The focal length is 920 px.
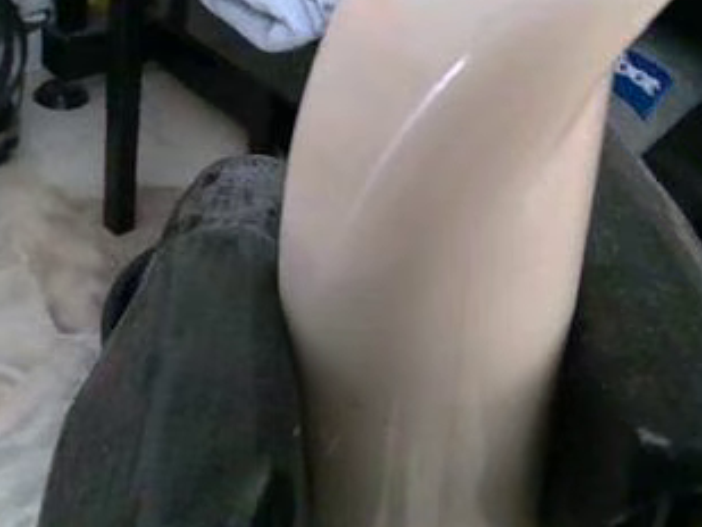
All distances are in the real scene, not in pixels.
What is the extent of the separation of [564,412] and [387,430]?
13mm

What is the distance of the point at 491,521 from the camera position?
74 mm

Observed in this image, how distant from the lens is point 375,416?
0.216 ft

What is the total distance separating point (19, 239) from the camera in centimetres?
116.1

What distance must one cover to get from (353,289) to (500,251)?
0.033 ft

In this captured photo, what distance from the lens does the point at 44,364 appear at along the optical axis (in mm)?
1015

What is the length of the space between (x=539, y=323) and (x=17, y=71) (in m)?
1.271

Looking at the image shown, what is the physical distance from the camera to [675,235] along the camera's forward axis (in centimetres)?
6.9

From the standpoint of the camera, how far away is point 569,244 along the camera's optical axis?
6.1cm

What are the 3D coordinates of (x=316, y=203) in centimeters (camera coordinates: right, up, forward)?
(-0.2, 0.4, 6.1)

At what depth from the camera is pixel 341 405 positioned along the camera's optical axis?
0.218ft

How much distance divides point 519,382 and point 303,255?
0.017 metres

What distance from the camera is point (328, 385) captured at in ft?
0.217

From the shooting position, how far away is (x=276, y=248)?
0.231 ft

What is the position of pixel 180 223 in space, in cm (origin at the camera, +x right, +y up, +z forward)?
(-1.4, 0.4, 7.7)

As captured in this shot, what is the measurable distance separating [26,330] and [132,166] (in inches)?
9.93

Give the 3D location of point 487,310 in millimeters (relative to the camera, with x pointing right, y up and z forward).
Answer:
(9, -3, 60)
